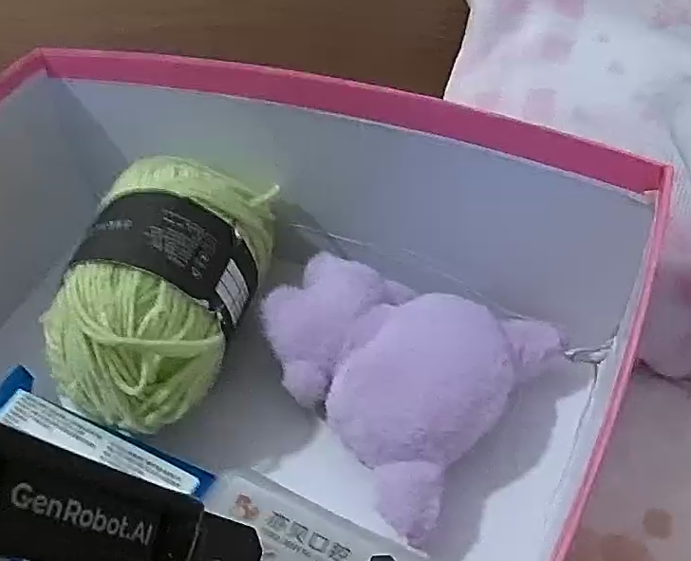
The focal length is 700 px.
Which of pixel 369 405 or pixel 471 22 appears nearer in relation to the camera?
pixel 369 405

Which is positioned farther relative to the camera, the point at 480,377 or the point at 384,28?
the point at 384,28

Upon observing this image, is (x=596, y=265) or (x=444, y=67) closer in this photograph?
(x=596, y=265)

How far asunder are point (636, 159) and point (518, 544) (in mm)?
134

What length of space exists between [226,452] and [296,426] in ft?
0.093

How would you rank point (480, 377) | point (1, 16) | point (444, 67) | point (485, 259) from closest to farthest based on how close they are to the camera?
point (480, 377)
point (485, 259)
point (444, 67)
point (1, 16)

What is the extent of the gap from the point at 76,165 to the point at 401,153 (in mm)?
169

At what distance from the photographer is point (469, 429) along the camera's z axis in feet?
0.770

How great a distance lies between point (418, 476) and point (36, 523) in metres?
0.154

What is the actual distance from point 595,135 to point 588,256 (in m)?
0.050

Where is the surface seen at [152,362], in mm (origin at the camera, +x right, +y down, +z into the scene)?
(-66, 27, 233)

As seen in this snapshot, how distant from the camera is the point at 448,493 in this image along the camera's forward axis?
0.243 meters

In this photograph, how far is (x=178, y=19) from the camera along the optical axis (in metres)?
0.405

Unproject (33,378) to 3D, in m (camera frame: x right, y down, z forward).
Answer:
(-0.136, 0.039, 0.287)

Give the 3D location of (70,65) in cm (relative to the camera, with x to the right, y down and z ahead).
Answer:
(-12.4, -10.5, 30.3)

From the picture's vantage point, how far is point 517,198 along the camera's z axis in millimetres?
244

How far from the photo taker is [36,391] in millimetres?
283

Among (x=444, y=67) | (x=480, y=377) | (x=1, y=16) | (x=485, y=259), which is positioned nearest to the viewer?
(x=480, y=377)

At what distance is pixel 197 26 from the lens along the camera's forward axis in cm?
40.4

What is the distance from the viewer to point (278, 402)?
10.56 inches

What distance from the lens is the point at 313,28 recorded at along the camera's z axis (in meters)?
0.380

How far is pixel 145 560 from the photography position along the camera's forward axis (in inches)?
4.76

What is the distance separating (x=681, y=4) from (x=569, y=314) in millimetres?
134
